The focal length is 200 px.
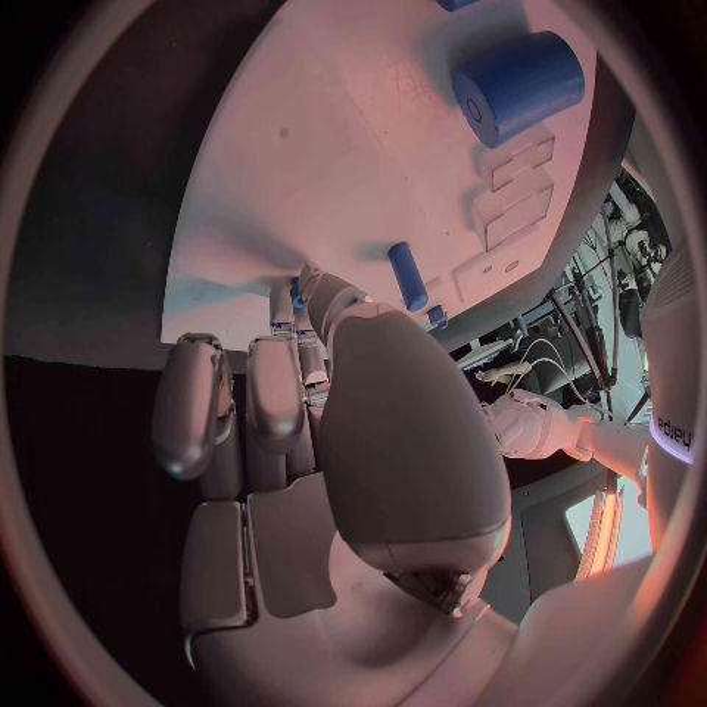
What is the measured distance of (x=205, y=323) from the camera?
15.0 centimetres

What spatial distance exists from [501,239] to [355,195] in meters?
0.13

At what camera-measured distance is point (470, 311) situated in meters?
0.35

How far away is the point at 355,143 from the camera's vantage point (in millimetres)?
73

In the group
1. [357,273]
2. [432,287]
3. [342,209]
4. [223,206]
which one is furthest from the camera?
[432,287]

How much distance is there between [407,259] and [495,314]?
463 millimetres

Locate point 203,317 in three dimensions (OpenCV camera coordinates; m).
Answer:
(-0.125, -0.025, 0.143)

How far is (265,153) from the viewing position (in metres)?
0.07

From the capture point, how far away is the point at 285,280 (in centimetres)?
14.1

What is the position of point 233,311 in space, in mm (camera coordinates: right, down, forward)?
(-99, -29, 152)

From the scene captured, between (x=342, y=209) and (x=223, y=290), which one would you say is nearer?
(x=342, y=209)

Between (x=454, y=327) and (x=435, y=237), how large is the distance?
321 mm

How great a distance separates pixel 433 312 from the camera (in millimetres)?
254

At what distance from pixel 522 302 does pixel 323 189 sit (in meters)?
0.59

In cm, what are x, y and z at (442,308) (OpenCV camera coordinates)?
(12.9, -4.9, 25.2)

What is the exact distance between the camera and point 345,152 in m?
0.08

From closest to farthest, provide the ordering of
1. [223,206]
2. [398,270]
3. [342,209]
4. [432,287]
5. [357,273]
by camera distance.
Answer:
[223,206] → [342,209] → [398,270] → [357,273] → [432,287]

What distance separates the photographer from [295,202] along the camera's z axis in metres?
0.09

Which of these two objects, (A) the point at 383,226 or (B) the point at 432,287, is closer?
(A) the point at 383,226

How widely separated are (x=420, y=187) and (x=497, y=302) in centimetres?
37.6

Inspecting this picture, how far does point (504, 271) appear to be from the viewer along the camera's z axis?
0.21 m

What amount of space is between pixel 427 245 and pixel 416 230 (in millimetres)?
24

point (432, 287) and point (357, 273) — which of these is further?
point (432, 287)
